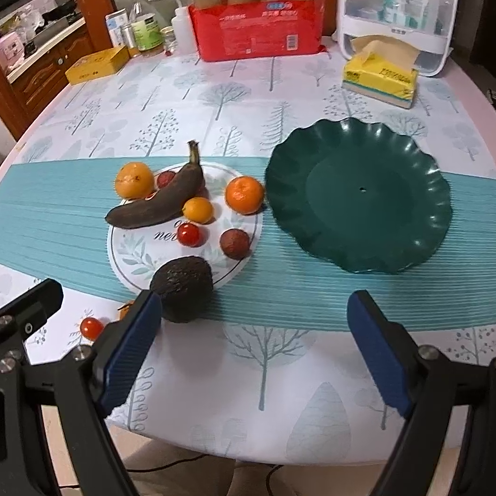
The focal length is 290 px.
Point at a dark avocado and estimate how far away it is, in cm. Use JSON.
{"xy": [183, 281], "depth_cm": 24.2}
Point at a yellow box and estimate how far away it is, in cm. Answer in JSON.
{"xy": [98, 64], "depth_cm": 61.7}
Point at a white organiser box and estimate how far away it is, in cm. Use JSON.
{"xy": [394, 10], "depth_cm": 42.6}
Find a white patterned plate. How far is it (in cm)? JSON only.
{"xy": [140, 255], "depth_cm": 32.4}
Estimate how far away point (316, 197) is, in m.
0.344
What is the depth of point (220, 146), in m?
0.417
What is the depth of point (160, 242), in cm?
33.2
